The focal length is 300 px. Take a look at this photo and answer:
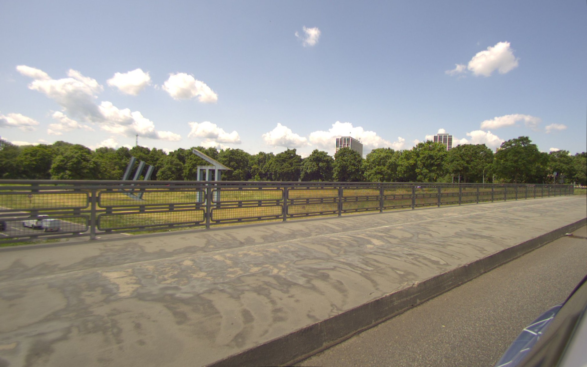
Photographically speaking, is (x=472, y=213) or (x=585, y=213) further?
(x=585, y=213)

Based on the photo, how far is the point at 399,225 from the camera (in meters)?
8.04

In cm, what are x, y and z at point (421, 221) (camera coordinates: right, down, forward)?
(392, 119, 902)

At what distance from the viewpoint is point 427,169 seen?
74.8m

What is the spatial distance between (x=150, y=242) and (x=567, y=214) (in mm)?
36850

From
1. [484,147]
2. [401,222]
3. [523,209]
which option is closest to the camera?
[401,222]

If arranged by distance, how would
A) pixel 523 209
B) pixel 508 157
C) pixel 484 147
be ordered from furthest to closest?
pixel 484 147, pixel 508 157, pixel 523 209

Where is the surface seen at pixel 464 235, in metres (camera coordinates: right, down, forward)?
(4.06, 1.23, 7.05)

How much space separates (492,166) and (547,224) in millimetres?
61380

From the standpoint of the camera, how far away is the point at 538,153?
5515 centimetres

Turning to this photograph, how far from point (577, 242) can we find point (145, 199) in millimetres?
10141

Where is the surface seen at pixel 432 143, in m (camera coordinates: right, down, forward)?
(36.39, -8.90, 77.23)

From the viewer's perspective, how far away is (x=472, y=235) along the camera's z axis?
7.08 metres

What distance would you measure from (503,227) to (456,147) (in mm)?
71651

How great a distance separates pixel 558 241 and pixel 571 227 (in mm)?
2420

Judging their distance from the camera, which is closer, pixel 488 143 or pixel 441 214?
pixel 441 214

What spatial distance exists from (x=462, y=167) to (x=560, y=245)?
222ft

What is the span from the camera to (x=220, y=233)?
38.8 m

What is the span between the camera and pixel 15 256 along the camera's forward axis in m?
21.7

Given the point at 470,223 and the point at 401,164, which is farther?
the point at 401,164

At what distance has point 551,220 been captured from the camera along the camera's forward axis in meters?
10.0

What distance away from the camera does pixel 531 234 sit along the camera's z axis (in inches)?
289

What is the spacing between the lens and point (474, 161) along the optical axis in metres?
66.2
